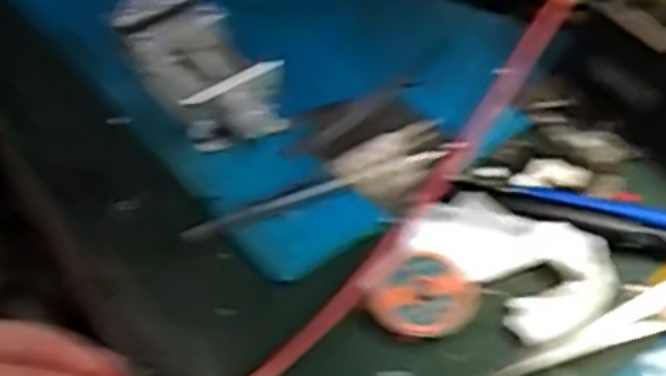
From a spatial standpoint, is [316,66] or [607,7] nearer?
[607,7]

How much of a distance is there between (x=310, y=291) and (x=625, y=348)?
0.148m

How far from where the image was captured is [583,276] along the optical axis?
42.5 cm

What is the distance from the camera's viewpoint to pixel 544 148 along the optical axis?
0.487 meters

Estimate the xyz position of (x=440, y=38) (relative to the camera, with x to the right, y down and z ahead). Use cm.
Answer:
(6.7, -9.3, 56.0)

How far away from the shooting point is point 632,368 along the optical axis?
40.0 cm

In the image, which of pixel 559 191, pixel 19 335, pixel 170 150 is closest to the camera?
pixel 19 335

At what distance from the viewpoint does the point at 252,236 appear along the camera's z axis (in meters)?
0.457

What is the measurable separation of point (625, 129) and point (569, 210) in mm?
69

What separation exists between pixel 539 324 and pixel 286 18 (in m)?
0.258

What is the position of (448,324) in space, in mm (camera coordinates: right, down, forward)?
(53, 63, 414)

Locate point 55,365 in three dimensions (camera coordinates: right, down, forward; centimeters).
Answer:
(-9.9, 6.4, 31.7)

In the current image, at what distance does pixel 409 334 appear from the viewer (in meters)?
0.421

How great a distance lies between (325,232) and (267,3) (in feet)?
0.594

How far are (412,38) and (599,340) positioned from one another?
9.16 inches

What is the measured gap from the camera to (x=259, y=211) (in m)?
0.461

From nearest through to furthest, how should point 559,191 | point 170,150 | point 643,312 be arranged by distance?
point 643,312 → point 559,191 → point 170,150

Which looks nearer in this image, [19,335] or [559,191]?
[19,335]

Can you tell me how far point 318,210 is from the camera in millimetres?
468

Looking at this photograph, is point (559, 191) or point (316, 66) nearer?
point (559, 191)

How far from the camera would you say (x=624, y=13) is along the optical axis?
1.499 feet

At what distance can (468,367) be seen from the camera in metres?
0.408
